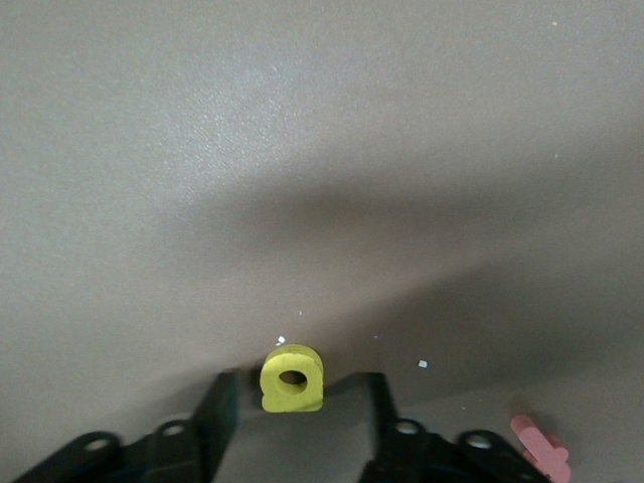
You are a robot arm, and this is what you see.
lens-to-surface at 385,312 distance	6.0 inches
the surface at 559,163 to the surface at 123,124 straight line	6.3 inches
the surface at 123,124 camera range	5.4 inches
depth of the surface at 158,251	5.7 inches
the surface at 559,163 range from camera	5.6 inches
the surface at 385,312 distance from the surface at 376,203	1.7 inches
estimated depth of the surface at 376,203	5.7 inches
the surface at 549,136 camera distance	5.6 inches
